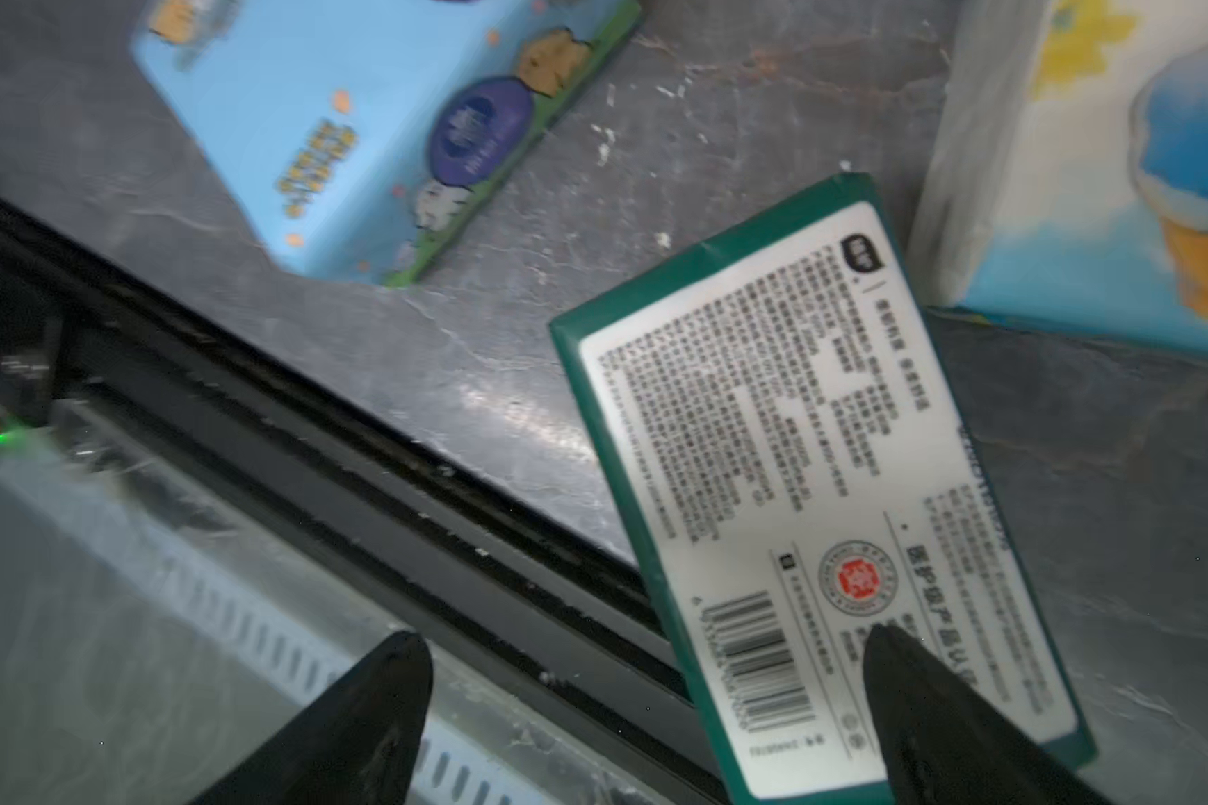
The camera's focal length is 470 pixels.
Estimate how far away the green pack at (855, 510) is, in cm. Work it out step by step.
Real size ≈ 8.5 cm
Endpoints: (649, 591), (978, 462)
Size in pixels = √((978 − 649)² + (591 − 462)²) = 353 px
Depth = focal length × real size / size in pixels = 470 × 8.5 / 353 = 11.3 cm
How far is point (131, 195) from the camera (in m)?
0.24
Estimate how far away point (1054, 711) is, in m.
0.11
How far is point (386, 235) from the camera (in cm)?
16.2
